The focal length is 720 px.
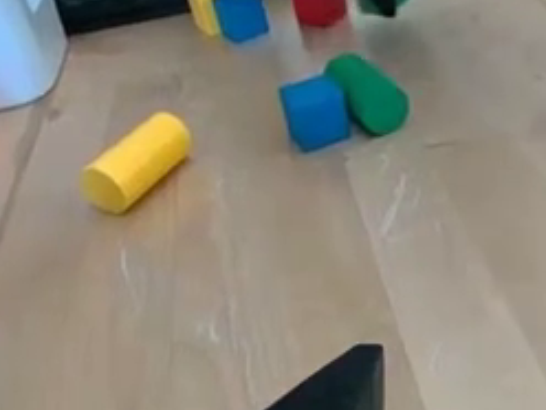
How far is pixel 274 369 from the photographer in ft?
0.951

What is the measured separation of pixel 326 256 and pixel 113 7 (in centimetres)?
41.5

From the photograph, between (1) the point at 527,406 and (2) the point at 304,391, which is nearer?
(2) the point at 304,391

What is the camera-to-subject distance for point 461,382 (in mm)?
258

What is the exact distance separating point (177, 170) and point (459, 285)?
0.202 meters

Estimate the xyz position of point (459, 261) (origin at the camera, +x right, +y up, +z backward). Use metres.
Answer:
(0.085, -0.025, -0.315)

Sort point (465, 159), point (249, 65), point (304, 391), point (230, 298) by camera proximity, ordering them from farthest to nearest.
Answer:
point (249, 65) → point (465, 159) → point (230, 298) → point (304, 391)

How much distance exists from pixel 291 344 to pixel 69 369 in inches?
3.74

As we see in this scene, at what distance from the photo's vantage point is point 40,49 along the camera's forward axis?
0.570 meters

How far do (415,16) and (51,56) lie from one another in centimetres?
27.9

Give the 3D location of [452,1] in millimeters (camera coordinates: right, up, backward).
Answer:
(146, 166, -572)

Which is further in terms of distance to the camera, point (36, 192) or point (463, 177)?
point (36, 192)

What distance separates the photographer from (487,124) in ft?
1.331

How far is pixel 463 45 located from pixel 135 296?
0.294 metres

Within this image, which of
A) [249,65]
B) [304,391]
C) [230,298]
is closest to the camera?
[304,391]

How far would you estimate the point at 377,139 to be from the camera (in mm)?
420

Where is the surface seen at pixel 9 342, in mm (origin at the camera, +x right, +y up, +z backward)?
(-113, -62, -346)

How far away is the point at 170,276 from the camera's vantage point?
358mm

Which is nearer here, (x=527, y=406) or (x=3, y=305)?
(x=527, y=406)

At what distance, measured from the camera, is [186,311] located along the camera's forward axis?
1.095 ft

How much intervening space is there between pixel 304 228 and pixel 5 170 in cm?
22.0

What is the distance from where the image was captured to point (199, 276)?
35.3cm

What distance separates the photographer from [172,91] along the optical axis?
53.8 cm
